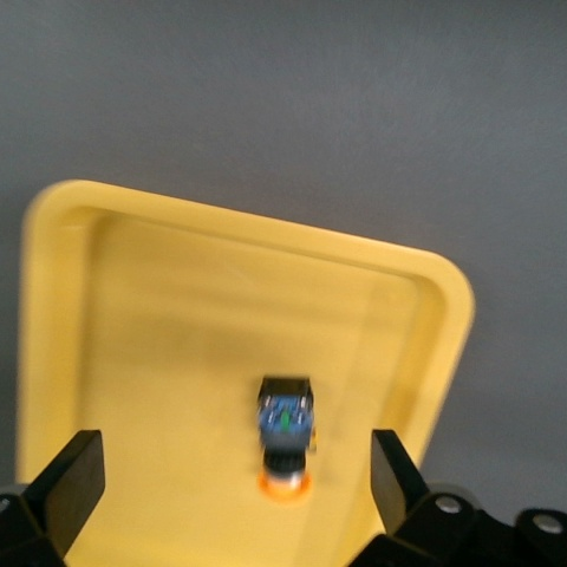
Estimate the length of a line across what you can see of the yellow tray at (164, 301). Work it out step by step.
Real span ≈ 26.6 cm
Opposite edges: (21, 361), (426, 444)
Span in the image = √((426 - 21)² + (444 - 361)²) = 413 px
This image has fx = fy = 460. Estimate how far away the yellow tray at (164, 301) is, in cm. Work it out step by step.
Depth = focal length · real span / span in the image = 460 · 26.6 / 413 = 29.6 cm
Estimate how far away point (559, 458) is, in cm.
31.6
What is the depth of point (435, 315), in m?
0.275
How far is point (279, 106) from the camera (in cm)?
26.5
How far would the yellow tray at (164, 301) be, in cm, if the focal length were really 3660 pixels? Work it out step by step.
Depth = focal length · real span / span in the image = 3660 · 26.6 / 413 = 235.7 cm
